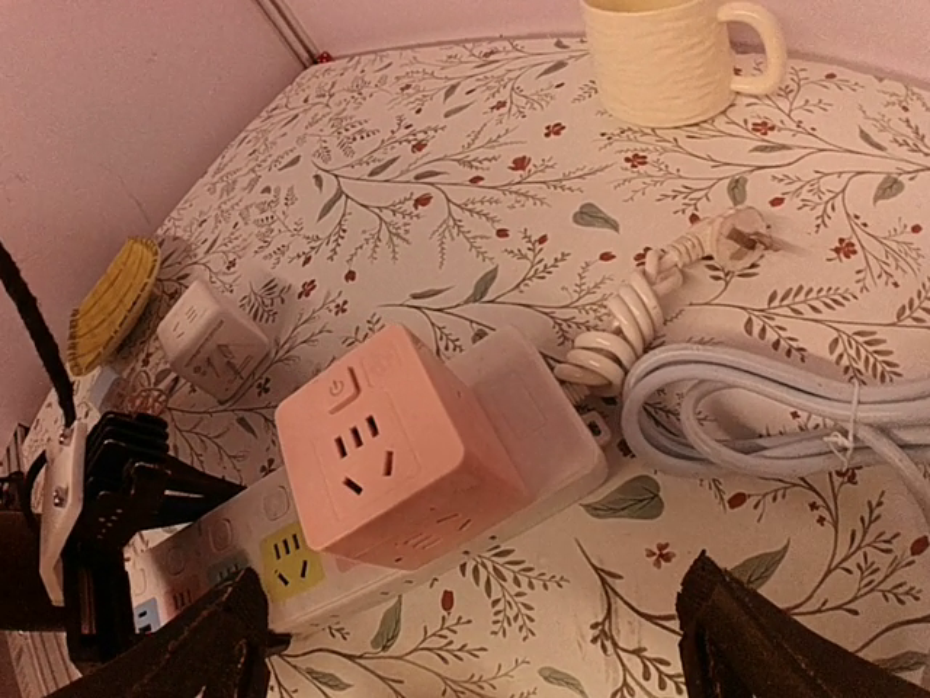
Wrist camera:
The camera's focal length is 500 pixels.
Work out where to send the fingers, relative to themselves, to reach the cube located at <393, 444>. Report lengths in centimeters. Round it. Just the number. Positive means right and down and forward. (-2, 0, 5)
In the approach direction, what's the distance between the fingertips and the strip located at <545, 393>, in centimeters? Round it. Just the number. 10
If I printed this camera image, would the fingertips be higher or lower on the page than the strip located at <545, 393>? lower
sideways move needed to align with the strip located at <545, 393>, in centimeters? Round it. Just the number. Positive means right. 3
